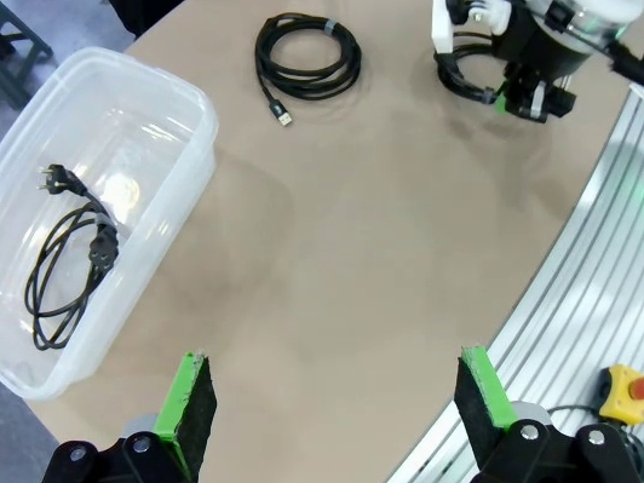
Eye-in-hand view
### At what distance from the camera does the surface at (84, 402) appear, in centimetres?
Around 41.9 centimetres.

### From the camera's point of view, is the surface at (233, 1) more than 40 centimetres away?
yes

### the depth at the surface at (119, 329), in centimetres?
I'd estimate 43.2 centimetres.

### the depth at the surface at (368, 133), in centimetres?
Roughly 50.4 centimetres.

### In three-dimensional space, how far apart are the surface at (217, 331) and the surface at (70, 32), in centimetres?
About 190.8 centimetres, straight-line.

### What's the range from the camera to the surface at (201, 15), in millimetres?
Maybe 552 millimetres.

